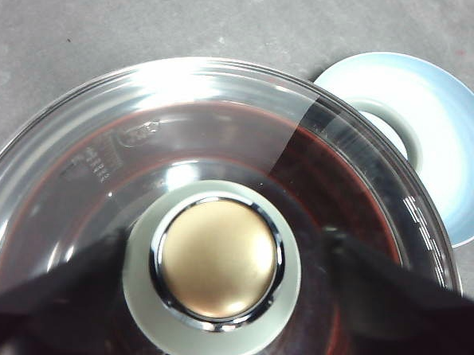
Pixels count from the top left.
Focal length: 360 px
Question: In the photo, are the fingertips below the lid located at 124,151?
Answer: yes

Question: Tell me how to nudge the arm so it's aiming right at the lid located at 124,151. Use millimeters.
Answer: left: 62, up: 1

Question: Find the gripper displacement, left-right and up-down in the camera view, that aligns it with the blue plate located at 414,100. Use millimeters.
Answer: right: 197, up: 1

